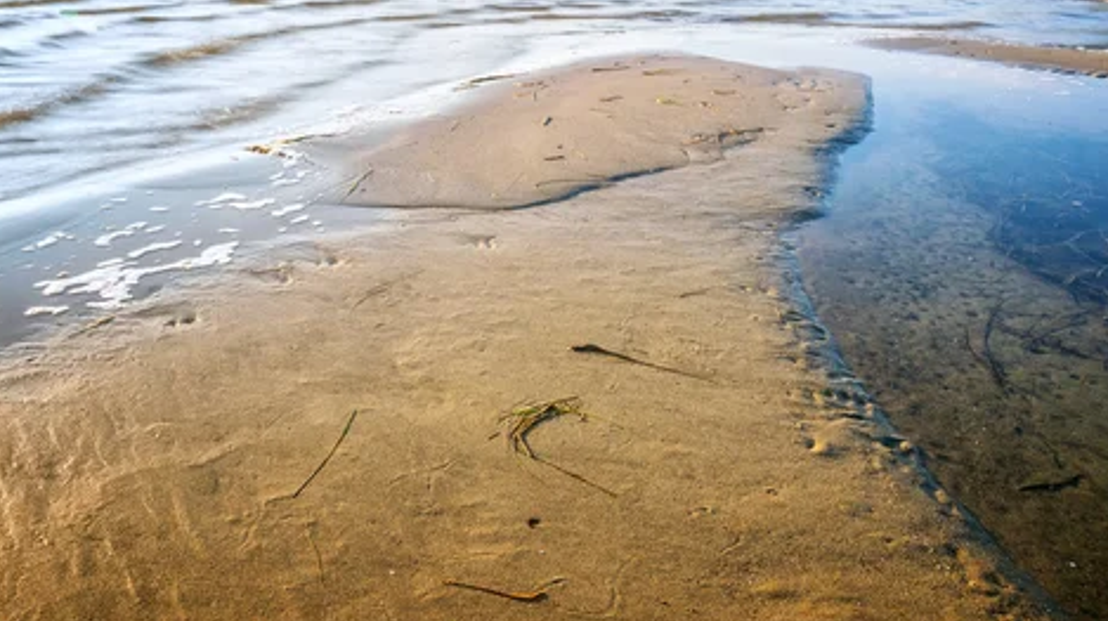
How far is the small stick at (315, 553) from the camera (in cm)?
214.8
